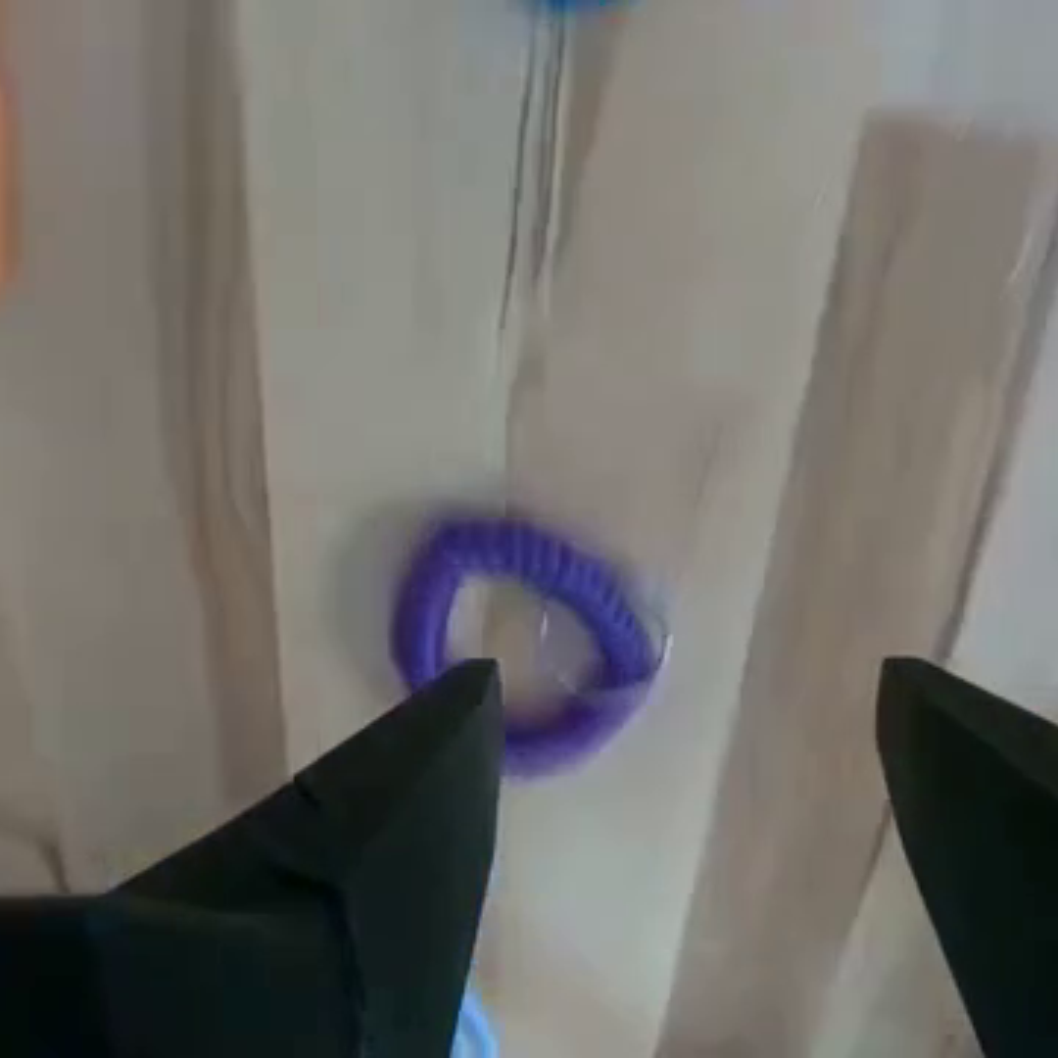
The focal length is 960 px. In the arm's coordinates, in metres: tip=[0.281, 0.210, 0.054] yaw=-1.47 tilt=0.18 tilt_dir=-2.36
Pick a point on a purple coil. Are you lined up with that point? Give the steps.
Purple coil: at (504, 548)
Going straight down, the gripper lands at: (639, 461)
Offset right in the image ~ -0.023 m
Offset up in the image ~ -0.014 m
Image right, in the arm's axes = (cos(yaw), sin(yaw)) = (cos(-1.47), sin(-1.47)) = (0.101, -0.995)
Image up, in the arm's axes = (-sin(yaw), cos(yaw)) = (0.995, 0.101)
Move = offset right * image right + offset up * image up = -0.023 * (0.101, -0.995) + (-0.014) * (0.995, 0.101) = (-0.016, 0.021) m
New position = tip + move = (0.281, 0.210) + (-0.016, 0.021) = (0.265, 0.231) m
Length of the move = sqrt((-0.016)**2 + 0.021**2) = 0.026 m
Lined up (within 0.02 m)? 0.026 >= 0.02, so no
